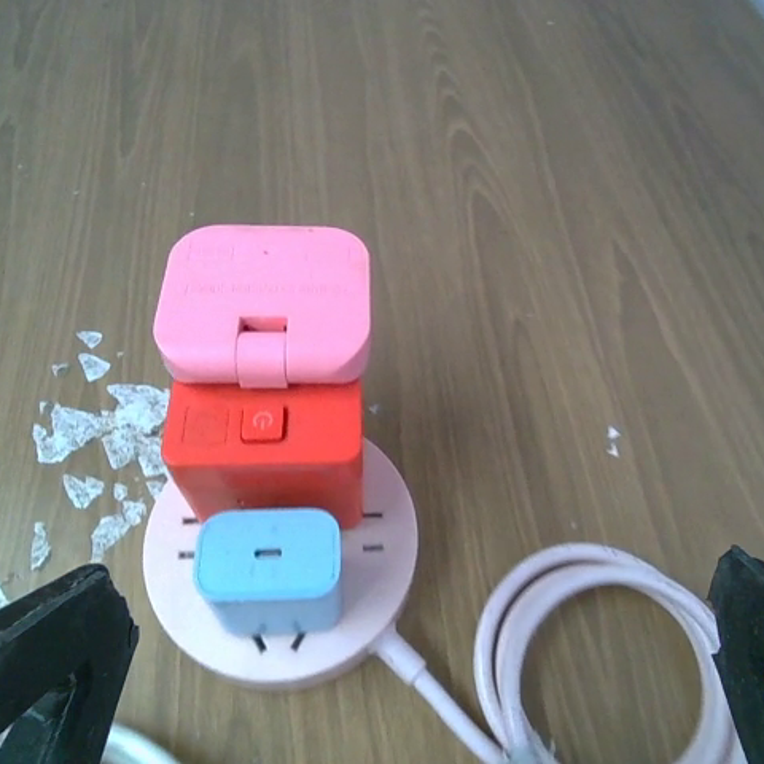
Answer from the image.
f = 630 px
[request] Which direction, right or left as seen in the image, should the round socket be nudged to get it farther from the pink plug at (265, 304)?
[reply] Right.
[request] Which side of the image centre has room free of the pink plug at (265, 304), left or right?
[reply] Right.
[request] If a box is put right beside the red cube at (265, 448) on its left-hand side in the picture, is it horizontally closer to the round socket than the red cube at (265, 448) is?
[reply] No.
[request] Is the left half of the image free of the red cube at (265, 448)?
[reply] No.
